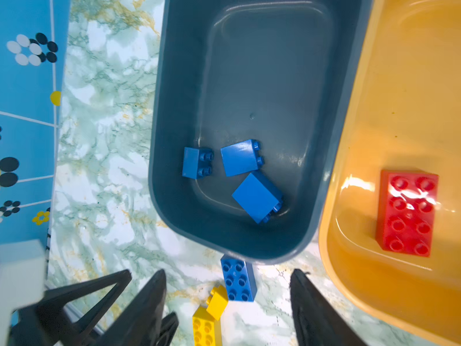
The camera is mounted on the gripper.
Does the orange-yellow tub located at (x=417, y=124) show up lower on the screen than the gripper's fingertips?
No.
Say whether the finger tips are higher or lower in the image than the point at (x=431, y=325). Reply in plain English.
The finger tips are higher in the image.
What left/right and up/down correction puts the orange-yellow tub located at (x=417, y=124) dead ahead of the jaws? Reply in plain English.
In its own frame, the gripper should go toward the orange-yellow tub located at (x=417, y=124) by 166 mm right and 46 mm up.
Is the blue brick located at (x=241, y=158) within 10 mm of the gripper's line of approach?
No.
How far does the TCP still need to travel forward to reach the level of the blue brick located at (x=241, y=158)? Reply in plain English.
Looking down the gripper's axis, the fingertips are behind the blue brick located at (x=241, y=158) by 131 mm.
